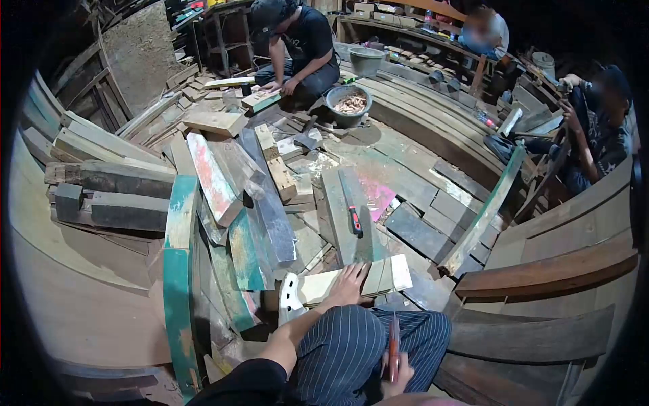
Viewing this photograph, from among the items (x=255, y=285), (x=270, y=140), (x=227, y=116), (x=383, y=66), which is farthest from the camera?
(x=383, y=66)

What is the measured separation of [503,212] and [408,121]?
749mm

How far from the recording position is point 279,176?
0.772 metres

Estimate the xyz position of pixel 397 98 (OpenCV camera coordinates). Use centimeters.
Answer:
(43.2, -64.8, 114.5)

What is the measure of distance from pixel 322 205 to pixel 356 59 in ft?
3.783

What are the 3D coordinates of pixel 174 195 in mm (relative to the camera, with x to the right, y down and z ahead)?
(-564, -20, 606)

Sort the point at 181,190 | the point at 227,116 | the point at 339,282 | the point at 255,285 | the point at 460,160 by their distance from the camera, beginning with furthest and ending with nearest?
the point at 460,160
the point at 227,116
the point at 181,190
the point at 339,282
the point at 255,285

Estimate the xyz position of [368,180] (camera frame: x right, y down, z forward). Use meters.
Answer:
(0.178, -0.097, 0.938)

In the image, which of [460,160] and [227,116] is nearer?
[227,116]

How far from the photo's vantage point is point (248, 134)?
0.971 metres

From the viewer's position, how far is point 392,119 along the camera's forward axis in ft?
3.638

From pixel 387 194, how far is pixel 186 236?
2.694ft

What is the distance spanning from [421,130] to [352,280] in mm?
935

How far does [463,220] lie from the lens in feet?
2.641

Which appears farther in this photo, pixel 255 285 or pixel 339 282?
pixel 339 282

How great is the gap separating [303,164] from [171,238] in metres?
0.678

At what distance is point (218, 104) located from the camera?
1.322 m

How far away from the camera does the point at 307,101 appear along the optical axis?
48.25 inches

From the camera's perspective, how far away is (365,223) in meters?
0.728

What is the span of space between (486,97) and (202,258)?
94.95 inches

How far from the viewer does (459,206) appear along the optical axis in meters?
0.853

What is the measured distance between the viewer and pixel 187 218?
23.61 inches

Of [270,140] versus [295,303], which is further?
[270,140]
